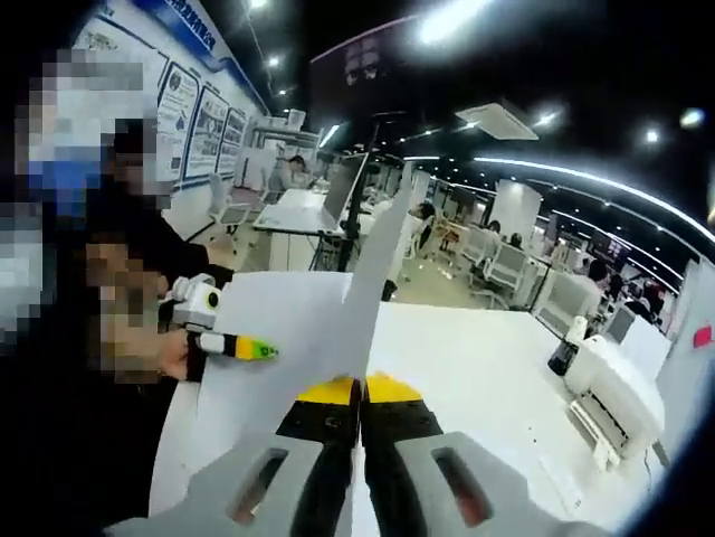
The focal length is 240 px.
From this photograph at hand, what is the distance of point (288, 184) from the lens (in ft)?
10.552

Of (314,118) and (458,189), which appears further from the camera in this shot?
(458,189)

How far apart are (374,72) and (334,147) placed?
13.172 ft

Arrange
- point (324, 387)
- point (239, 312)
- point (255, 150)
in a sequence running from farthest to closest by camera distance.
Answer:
point (255, 150)
point (239, 312)
point (324, 387)

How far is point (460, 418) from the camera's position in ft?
1.044

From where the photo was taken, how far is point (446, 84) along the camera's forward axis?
6.773ft

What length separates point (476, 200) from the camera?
174.78 inches

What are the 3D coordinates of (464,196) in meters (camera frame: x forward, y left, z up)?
(4.482, -2.247, 1.601)

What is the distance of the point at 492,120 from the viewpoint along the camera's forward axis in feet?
7.225

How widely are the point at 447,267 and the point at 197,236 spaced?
386.9 cm

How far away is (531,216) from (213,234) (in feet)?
19.831

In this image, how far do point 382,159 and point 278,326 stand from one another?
500.7 cm

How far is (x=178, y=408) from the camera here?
207 mm

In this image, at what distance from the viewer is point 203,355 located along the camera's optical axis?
0.831 ft

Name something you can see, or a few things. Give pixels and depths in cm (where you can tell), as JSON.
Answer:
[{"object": "papers", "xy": [279, 336], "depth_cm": 27.1}, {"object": "glossy white table", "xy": [480, 369], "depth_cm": 45.3}, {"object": "thin sheet", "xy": [374, 280]}, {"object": "white printer", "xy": [617, 397]}]

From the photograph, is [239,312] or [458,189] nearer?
[239,312]

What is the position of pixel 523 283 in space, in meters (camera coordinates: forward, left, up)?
(2.694, -2.290, -0.167)

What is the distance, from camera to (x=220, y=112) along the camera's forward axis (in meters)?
2.111
